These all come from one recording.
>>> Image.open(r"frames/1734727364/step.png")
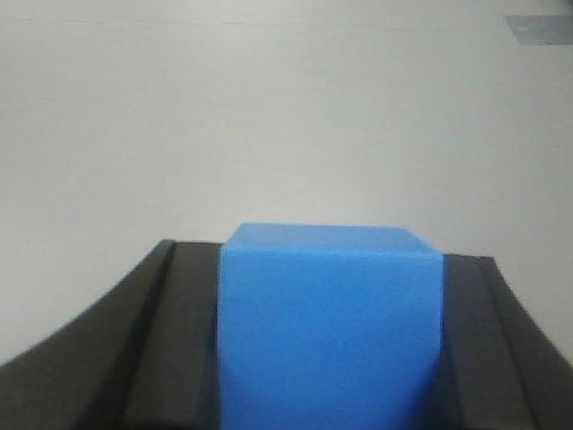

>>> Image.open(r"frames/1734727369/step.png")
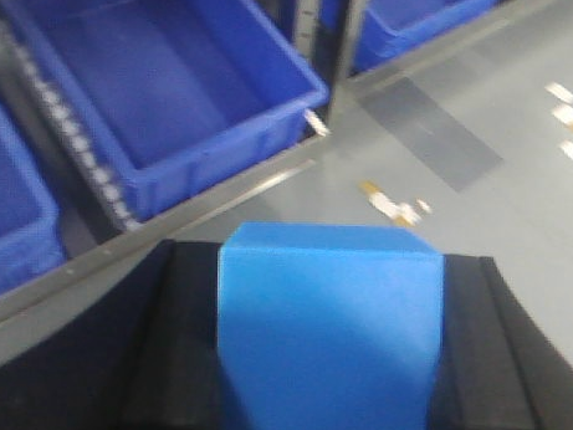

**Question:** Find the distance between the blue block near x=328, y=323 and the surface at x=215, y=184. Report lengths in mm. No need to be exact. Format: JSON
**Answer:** {"result_mm": 993}

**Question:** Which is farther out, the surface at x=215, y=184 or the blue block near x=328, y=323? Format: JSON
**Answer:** {"result": "surface at x=215, y=184"}

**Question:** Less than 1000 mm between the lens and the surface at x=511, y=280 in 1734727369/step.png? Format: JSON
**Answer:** {"result": false}

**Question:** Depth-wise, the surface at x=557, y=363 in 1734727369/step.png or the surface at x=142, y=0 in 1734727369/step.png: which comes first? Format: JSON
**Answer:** {"result": "surface at x=557, y=363 in 1734727369/step.png"}

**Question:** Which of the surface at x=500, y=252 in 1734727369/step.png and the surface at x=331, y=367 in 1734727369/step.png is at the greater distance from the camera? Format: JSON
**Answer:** {"result": "surface at x=500, y=252 in 1734727369/step.png"}

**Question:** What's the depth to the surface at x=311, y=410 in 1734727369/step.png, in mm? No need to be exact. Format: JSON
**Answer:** {"result_mm": 106}

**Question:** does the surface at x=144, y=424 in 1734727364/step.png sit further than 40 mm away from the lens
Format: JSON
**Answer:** {"result": true}

